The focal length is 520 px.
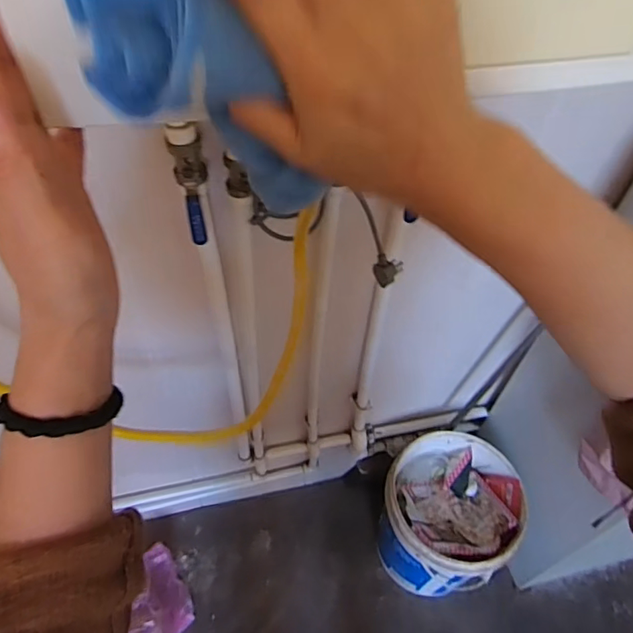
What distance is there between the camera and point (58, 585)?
0.782ft

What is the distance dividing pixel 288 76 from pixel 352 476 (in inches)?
54.42

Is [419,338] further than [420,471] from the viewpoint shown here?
No

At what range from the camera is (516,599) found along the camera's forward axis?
135.5 cm

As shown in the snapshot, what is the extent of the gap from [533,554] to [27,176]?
4.952 ft

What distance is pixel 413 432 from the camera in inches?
51.84

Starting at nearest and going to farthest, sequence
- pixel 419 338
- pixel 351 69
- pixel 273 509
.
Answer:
pixel 351 69 < pixel 419 338 < pixel 273 509

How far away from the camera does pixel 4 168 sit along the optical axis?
0.603 feet

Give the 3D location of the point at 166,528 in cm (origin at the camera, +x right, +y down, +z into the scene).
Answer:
(-40.4, 57.1, 141.0)

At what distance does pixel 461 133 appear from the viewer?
8.76 inches

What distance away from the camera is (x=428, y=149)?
21.8 centimetres

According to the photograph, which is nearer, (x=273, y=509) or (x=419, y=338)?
(x=419, y=338)

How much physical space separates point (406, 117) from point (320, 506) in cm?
137.3

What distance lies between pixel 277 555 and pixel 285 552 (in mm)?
22

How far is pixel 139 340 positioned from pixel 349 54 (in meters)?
0.913

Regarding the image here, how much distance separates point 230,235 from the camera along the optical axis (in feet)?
2.245

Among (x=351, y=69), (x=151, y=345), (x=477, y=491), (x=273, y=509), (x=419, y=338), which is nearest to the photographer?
(x=351, y=69)

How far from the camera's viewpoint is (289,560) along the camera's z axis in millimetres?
1386

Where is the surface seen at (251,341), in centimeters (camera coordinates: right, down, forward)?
(-10.8, 4.2, 86.4)

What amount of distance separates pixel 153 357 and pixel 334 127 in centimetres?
90.4

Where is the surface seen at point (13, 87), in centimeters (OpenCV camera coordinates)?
(-12.4, -9.4, 21.4)

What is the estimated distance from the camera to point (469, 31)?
0.756ft

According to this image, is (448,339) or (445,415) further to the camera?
(445,415)
